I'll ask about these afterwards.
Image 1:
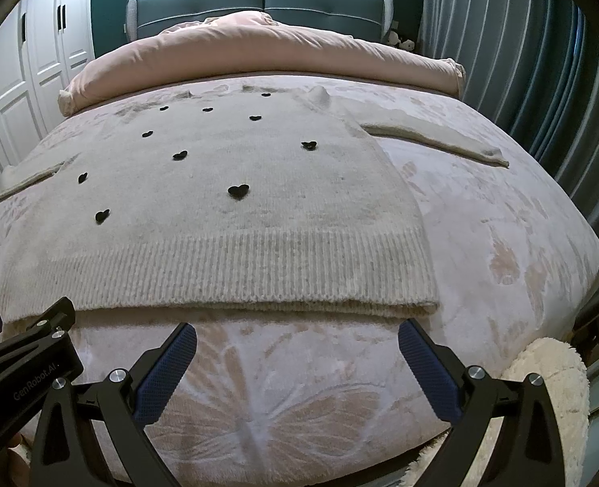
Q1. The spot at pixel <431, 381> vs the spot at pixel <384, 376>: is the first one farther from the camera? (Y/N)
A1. N.

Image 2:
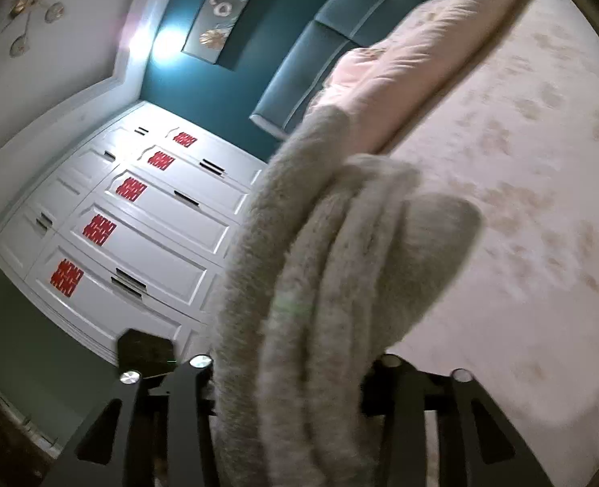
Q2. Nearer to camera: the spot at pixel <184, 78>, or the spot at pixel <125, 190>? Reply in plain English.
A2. The spot at pixel <125, 190> is closer.

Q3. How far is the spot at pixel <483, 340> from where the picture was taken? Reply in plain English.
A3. Maybe 8.0 inches.

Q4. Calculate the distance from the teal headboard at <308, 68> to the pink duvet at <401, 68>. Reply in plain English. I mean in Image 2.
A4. My estimate is 43.9 inches.

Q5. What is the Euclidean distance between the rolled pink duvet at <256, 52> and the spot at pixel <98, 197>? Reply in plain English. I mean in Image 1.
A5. I get 27.2 inches.

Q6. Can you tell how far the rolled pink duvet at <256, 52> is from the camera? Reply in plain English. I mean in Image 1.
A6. 23.6 inches.

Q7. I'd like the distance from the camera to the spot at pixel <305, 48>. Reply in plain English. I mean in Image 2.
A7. It's 51.9 inches away.

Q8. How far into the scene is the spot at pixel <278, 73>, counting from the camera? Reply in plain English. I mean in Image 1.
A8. I'd say 25.0 inches.

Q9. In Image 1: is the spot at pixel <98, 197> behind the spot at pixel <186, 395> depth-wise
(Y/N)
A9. Y.

